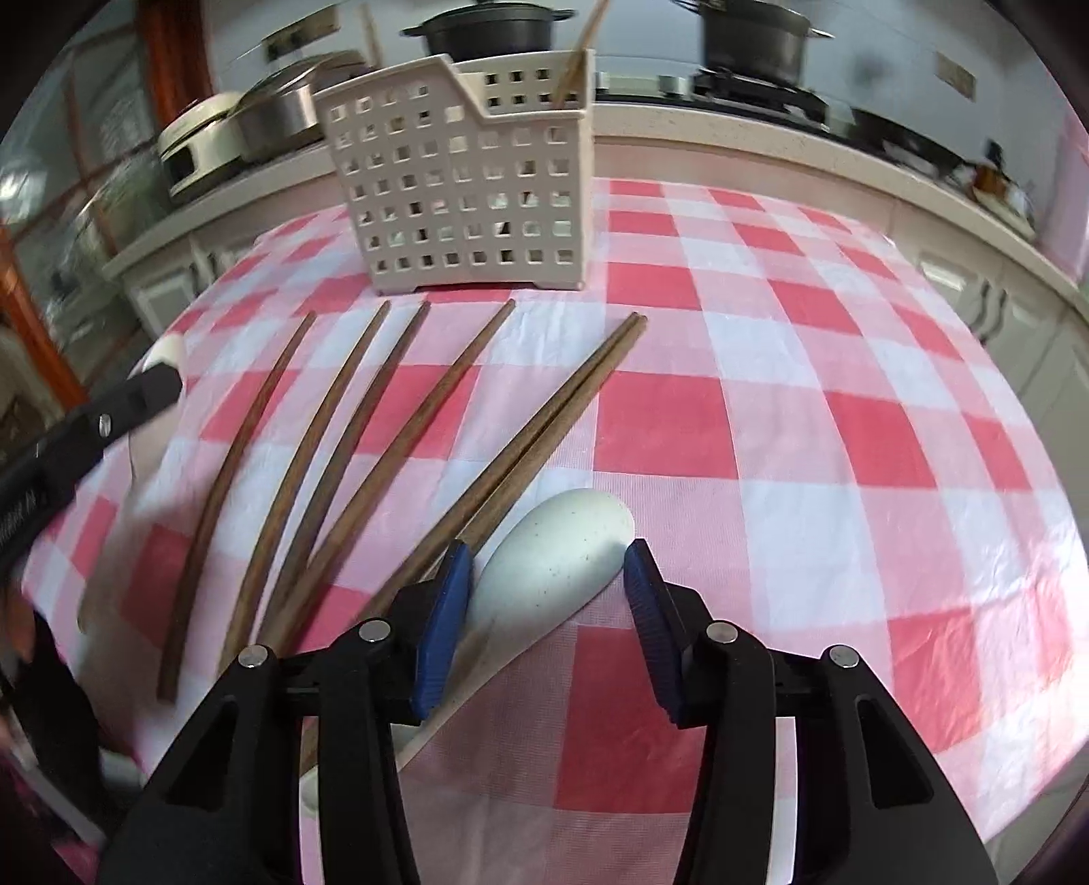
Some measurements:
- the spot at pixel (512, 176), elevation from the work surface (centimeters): 7.3
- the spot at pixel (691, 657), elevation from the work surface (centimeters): 4.2
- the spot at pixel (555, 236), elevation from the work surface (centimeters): 3.7
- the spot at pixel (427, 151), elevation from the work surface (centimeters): 9.4
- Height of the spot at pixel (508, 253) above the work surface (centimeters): 2.5
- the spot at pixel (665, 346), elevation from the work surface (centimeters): 0.0
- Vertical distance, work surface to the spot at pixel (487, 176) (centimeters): 7.4
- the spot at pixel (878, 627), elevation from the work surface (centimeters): 0.0
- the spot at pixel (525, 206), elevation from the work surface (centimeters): 5.5
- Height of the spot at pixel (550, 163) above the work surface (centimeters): 8.0
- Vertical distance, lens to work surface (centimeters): 12.6
